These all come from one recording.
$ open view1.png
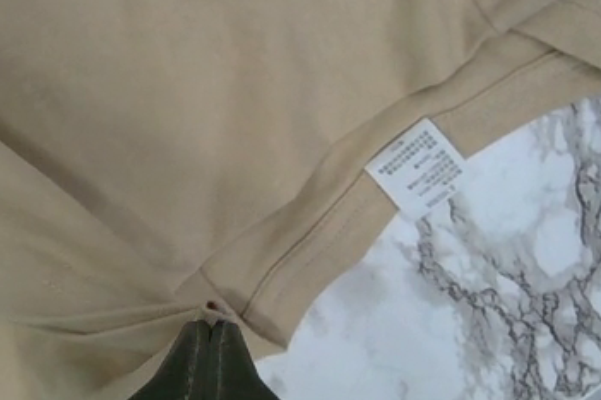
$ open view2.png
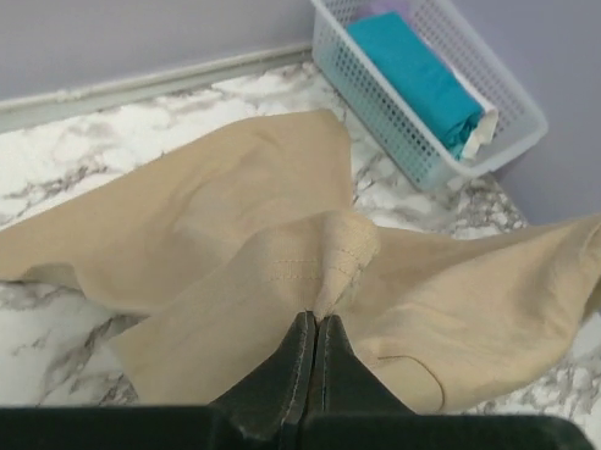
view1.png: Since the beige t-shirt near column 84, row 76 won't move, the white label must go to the left in the image to meet it.
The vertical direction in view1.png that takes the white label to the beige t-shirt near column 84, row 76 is up.
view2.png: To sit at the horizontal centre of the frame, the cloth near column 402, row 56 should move left.
